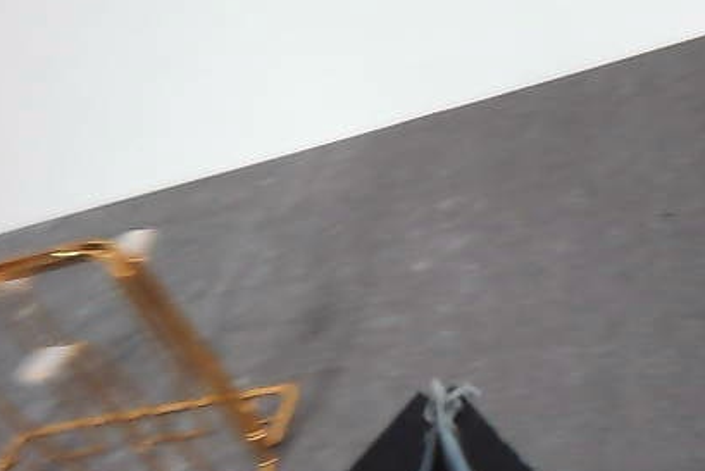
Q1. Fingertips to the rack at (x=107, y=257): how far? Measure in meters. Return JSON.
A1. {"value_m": 0.292}

